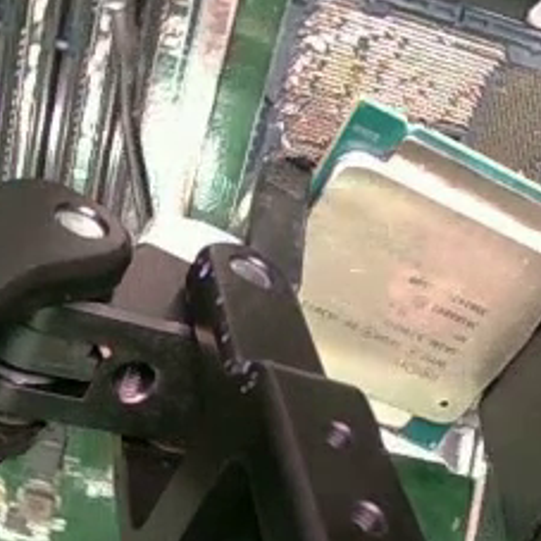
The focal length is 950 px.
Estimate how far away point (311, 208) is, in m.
0.143
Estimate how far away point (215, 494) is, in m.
0.094
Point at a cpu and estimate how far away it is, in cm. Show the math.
Position in the image: (437, 280)
Edges: (309, 216), (531, 335)
Size in pixels = √((531 − 309)² + (335 − 216)²) = 252 px
Actual size ≈ 4.2 cm
Distance from the camera = focal length × actual size / size in pixels = 950 × 4.2 / 252 = 15.8 cm
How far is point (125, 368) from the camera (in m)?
0.110
